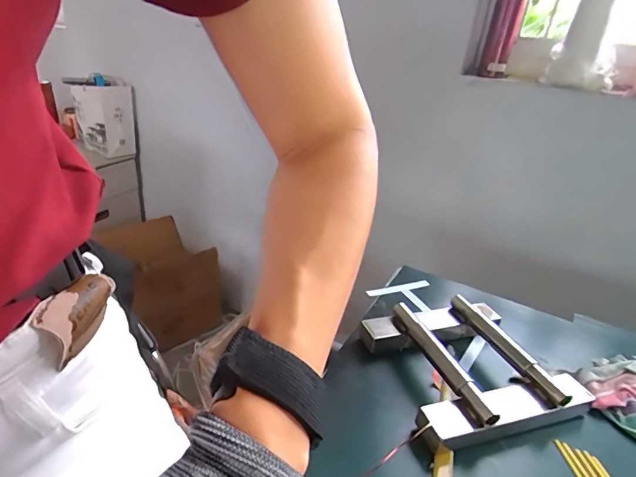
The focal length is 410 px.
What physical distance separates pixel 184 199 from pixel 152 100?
1.211ft

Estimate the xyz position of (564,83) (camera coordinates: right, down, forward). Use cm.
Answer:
(51.2, -32.5, 90.2)

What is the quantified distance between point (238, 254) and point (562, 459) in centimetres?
120.4

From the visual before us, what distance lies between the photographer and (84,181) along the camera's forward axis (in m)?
0.28

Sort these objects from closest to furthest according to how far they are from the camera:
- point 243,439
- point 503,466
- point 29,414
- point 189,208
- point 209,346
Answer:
1. point 243,439
2. point 29,414
3. point 503,466
4. point 209,346
5. point 189,208

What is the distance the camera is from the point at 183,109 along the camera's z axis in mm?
1391

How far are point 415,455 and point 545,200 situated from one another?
3.450 feet

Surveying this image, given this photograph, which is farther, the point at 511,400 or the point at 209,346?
the point at 209,346

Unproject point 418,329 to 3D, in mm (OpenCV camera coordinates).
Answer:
(121, 111, 512)

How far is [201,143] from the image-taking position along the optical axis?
4.649 ft

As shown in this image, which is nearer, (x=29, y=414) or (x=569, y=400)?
(x=29, y=414)

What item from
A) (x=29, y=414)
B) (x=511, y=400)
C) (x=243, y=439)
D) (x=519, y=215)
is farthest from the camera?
(x=519, y=215)

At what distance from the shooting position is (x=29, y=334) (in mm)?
216

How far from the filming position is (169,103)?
1.40m

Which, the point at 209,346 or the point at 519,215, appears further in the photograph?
the point at 519,215

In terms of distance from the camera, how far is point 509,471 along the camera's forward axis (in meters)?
0.41

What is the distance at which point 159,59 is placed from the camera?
1.33 m

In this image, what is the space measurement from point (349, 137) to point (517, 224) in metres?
1.28

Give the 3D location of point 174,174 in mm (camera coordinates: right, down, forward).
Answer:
(-544, -242, 1493)

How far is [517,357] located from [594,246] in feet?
2.89

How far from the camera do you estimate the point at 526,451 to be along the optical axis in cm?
43.1

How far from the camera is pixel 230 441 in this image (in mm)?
156

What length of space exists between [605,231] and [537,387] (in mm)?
882
